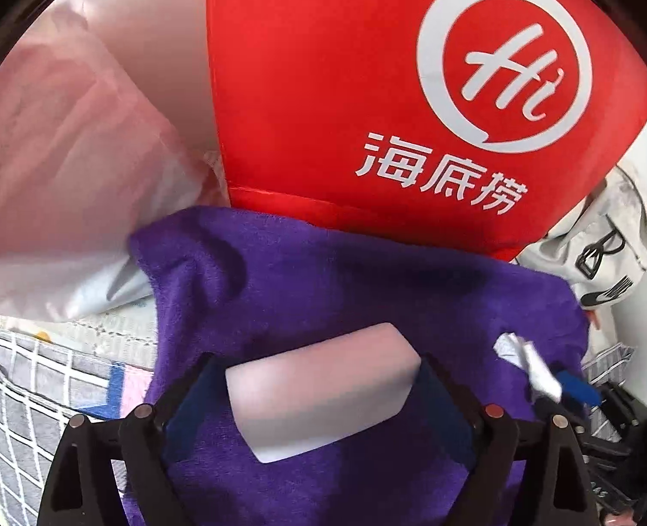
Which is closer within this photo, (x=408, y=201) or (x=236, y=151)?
(x=236, y=151)

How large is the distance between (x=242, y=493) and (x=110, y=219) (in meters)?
0.151

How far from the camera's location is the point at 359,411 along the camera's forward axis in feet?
0.324

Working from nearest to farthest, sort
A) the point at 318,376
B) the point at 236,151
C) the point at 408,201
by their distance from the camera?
the point at 318,376
the point at 236,151
the point at 408,201

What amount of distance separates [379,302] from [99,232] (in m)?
0.162

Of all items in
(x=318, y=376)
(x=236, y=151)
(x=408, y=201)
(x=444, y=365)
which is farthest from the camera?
(x=444, y=365)

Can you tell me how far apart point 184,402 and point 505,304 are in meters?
0.230

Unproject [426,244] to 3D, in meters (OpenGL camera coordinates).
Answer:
(0.068, 0.013, -0.165)

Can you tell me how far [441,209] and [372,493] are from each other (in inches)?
6.70

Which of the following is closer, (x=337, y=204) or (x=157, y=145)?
(x=157, y=145)

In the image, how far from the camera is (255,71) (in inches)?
2.98

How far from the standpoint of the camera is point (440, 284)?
172mm

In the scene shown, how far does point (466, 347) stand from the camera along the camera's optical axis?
16.6cm

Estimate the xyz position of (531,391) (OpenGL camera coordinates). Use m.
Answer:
(0.180, -0.105, -0.153)

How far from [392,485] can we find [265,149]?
19.7 centimetres

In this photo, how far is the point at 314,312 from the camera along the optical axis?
154mm

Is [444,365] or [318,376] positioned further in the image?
[444,365]

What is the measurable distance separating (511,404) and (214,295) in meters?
0.231

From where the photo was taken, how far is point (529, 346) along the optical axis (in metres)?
0.140

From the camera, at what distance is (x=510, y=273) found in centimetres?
16.9

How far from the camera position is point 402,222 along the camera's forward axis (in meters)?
0.149

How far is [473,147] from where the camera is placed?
9.5 cm

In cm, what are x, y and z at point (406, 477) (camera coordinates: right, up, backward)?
(5.3, -13.1, -11.7)
